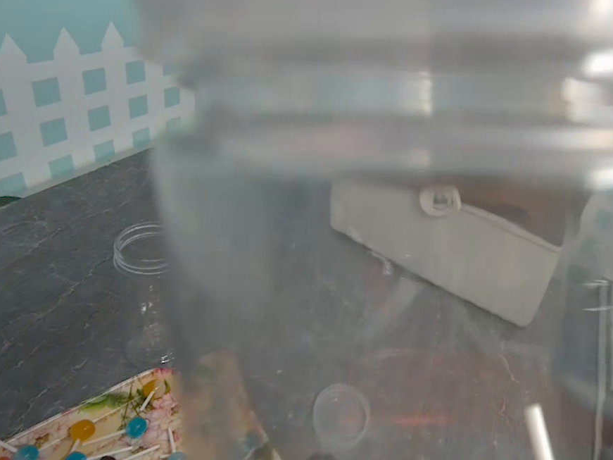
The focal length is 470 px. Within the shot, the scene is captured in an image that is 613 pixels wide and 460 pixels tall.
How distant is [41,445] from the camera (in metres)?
0.434

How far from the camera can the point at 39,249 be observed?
61.6 cm

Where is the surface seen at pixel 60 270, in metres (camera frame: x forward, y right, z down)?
(0.593, -0.237, 0.038)

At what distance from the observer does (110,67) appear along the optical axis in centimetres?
76.1

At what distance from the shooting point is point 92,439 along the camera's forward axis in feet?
1.445

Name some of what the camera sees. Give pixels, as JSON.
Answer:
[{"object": "jar", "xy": [470, 173]}]

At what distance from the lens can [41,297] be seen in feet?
1.850

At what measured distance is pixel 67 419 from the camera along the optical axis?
44.8cm

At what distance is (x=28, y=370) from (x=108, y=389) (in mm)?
67

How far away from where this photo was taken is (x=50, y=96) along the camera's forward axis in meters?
0.711

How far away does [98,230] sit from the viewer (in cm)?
64.8

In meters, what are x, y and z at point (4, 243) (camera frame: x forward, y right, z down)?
(0.620, -0.296, 0.012)
